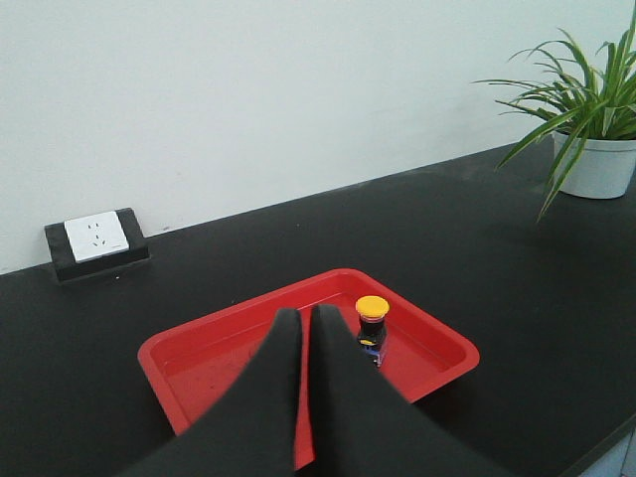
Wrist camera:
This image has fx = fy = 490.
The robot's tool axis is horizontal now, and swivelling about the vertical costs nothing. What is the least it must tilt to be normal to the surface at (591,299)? 90°
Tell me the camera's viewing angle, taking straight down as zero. 64°
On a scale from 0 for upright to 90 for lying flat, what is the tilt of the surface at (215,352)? 90°
